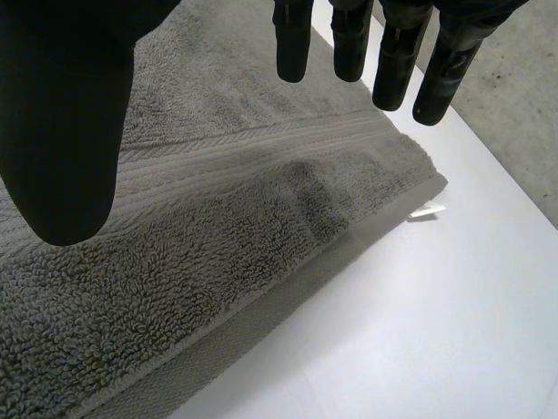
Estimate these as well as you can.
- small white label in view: Yes.
